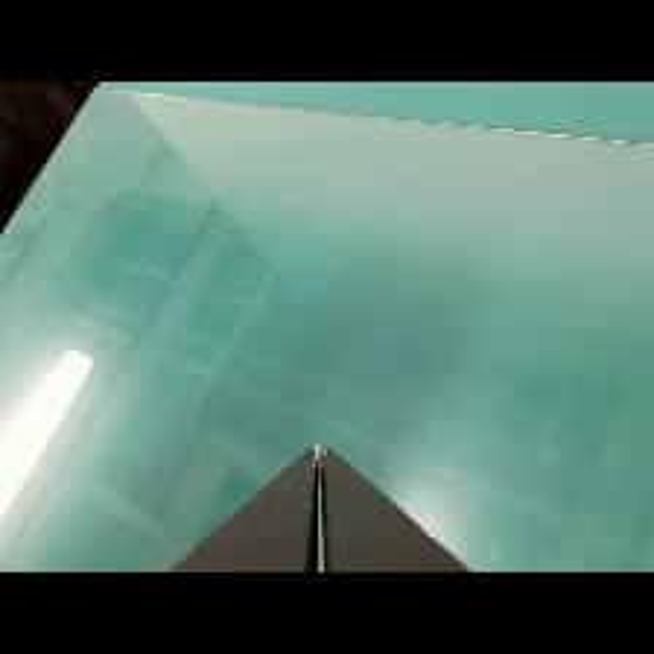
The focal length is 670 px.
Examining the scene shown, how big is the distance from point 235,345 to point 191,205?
0.614 ft

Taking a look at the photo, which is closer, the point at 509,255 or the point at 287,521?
the point at 287,521

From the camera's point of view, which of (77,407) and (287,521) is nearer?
(287,521)

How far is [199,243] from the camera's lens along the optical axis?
67.0cm

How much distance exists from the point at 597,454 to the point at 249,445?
258 mm

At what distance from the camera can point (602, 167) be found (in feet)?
1.722

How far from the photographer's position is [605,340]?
0.465 metres

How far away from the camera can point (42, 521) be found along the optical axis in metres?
0.605

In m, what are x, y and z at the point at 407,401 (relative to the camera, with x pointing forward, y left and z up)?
(0.506, -0.093, -0.029)

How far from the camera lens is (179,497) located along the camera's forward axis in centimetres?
55.6

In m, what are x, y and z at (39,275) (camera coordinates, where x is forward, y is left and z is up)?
(0.753, 0.275, 0.099)

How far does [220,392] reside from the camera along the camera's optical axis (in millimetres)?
582

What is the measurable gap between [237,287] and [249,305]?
0.026 metres

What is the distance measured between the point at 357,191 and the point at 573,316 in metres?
0.230

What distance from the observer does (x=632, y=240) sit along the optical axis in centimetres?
48.9

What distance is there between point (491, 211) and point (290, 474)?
0.459m

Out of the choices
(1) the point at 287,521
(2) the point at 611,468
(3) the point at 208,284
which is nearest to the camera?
(1) the point at 287,521

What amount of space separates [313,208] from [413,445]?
255mm

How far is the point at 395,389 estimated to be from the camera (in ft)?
1.687

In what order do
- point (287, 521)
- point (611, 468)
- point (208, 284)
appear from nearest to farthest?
point (287, 521)
point (611, 468)
point (208, 284)

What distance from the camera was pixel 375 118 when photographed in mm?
644

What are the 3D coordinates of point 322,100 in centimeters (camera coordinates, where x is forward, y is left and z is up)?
(67.0, -3.9, 26.3)

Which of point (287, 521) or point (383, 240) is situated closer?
point (287, 521)
